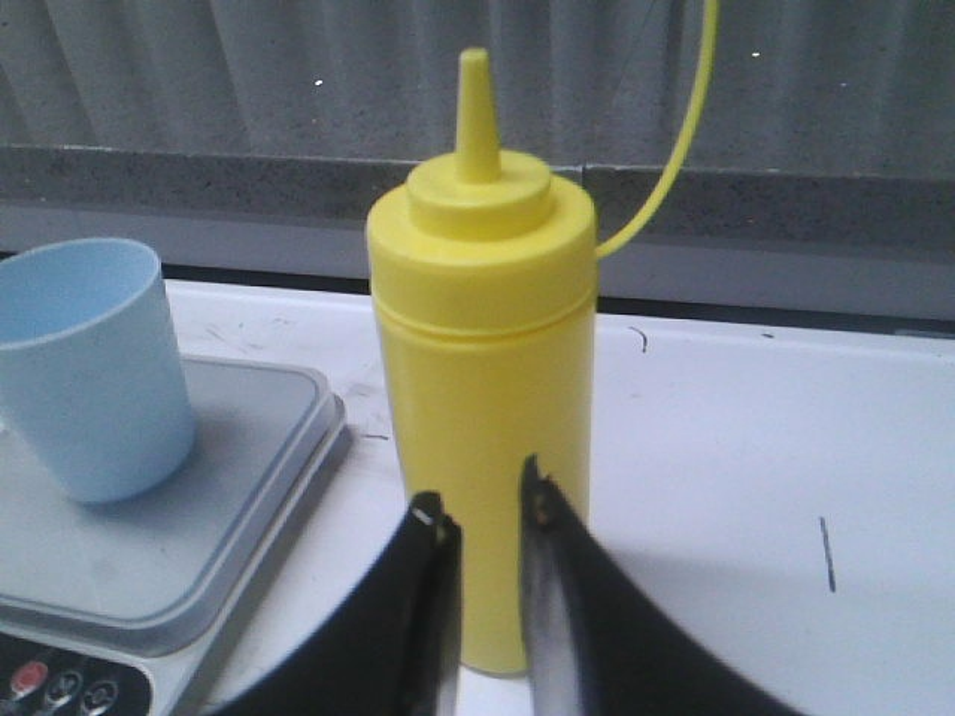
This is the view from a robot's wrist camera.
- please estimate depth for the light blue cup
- Estimated at 25.1 cm.
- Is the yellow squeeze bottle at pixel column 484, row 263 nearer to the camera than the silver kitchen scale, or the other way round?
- The yellow squeeze bottle is nearer.
